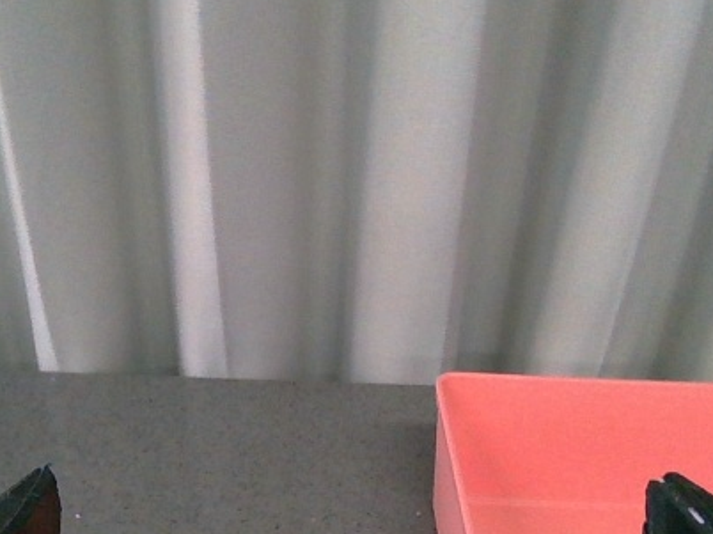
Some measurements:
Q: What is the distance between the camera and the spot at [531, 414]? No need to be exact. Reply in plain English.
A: Roughly 501 mm from the viewpoint.
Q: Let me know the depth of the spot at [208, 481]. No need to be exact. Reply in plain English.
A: It's 510 mm away.
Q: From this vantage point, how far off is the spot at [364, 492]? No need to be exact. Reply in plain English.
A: 511 mm from the camera.
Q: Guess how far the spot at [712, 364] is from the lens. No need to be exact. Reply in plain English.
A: Approximately 648 mm.
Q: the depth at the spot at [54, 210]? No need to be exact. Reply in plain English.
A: 569 mm or so.
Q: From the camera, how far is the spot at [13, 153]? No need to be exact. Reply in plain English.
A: Its depth is about 538 mm.
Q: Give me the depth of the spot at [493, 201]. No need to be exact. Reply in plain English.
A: It's about 600 mm away.
